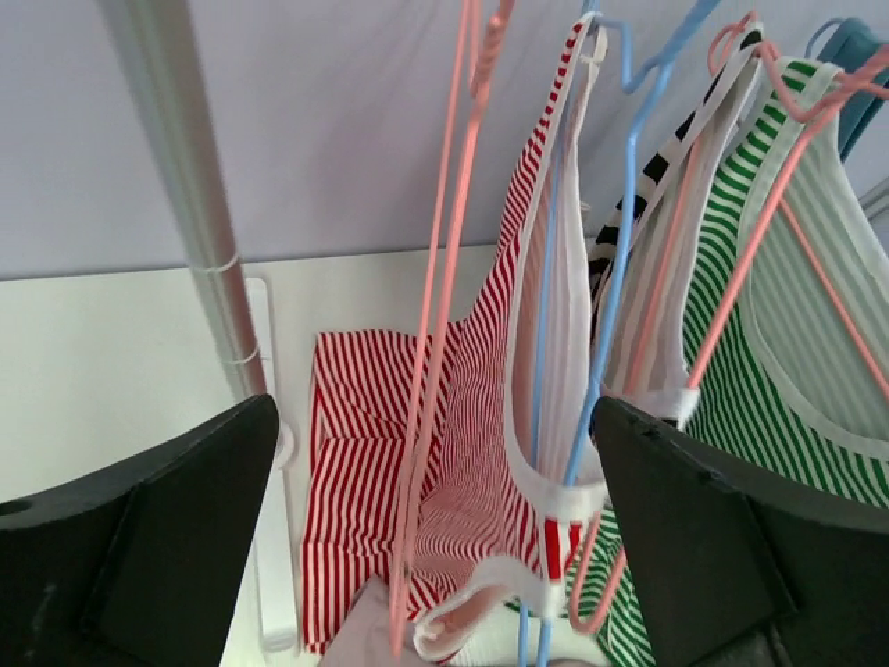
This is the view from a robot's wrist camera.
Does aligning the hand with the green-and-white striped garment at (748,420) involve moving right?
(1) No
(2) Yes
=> (2) Yes
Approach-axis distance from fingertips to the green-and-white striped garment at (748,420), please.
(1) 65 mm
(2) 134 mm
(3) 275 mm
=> (2) 134 mm
